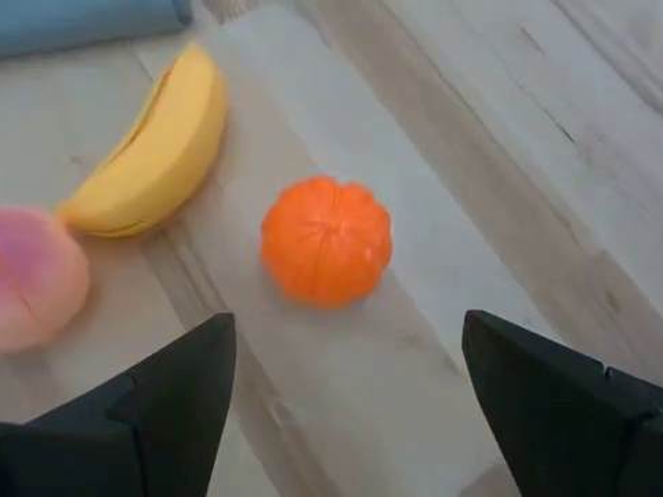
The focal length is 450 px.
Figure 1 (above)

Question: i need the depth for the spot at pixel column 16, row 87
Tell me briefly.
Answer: I'd say 21.0 cm.

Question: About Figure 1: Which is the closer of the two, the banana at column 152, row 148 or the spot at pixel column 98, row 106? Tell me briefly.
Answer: The banana at column 152, row 148 is nearer the lens.

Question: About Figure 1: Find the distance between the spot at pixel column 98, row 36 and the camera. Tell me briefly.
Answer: I'd estimate 21.1 cm.

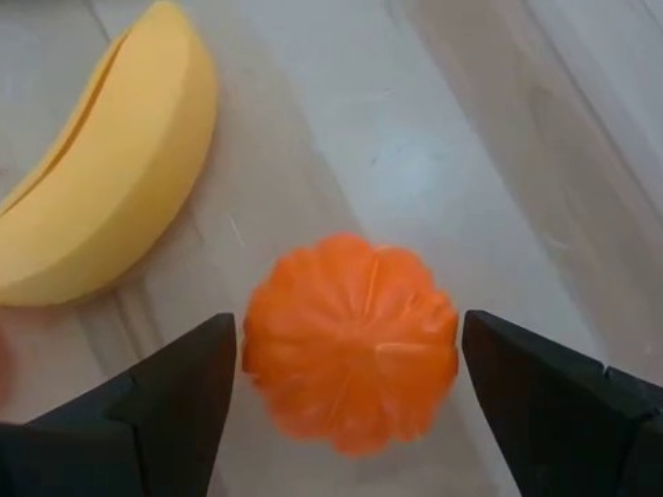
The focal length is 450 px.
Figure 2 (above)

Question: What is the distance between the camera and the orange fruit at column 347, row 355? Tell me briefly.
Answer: Roughly 8.9 cm from the viewpoint.

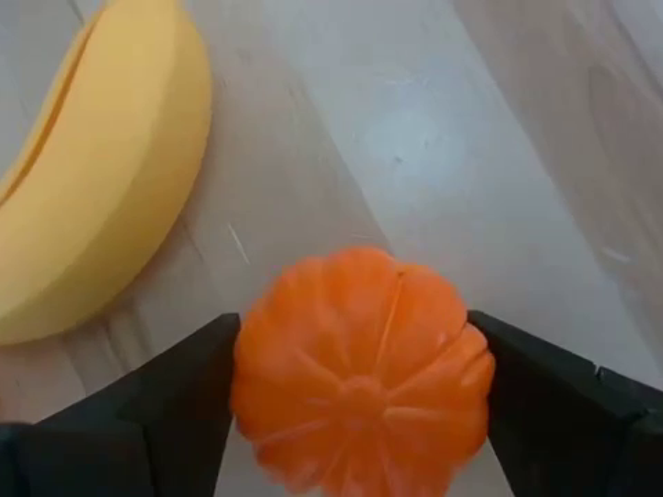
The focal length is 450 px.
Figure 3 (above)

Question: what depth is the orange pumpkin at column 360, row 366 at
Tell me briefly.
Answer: Looks like 8.5 cm.

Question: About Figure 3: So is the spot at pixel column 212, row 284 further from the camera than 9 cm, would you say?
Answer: Yes

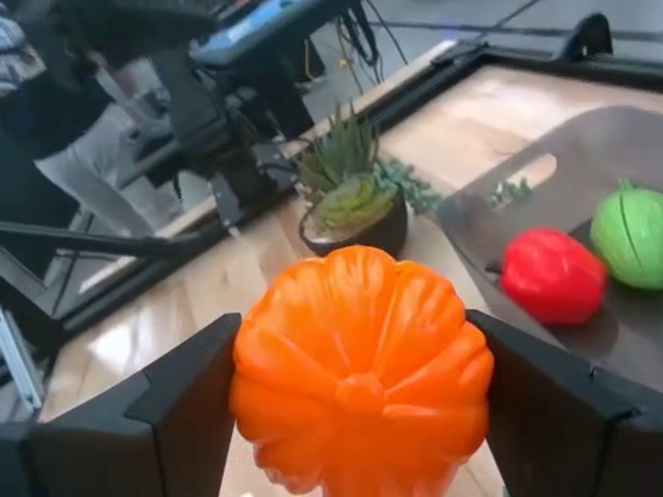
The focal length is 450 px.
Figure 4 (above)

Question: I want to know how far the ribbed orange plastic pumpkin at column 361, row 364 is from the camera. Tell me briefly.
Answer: Its depth is about 8.5 cm.

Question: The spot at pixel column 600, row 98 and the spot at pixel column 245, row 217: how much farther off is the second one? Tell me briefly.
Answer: The gap is 15.3 cm.

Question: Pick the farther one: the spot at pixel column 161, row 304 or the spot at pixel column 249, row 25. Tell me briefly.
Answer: The spot at pixel column 249, row 25 lies farther out.

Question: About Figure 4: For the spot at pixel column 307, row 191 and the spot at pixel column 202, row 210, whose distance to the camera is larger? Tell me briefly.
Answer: The spot at pixel column 202, row 210, by depth.

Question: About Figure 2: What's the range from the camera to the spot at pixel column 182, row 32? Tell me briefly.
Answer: I'd estimate 11.3 cm.

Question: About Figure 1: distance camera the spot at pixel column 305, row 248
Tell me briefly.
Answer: The spot at pixel column 305, row 248 sits about 16.6 cm away.

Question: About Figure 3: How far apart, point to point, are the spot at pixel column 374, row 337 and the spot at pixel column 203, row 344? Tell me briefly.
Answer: It's about 3.3 cm.

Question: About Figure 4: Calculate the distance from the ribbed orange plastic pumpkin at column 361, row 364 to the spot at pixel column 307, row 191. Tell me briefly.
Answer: About 35.6 cm, straight-line.

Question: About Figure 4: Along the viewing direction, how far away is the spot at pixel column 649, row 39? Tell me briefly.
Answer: It's 208.8 cm away.

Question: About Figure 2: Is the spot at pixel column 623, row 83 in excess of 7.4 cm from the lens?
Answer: Yes

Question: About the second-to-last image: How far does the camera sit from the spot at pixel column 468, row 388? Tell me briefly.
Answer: That's 8.5 cm.

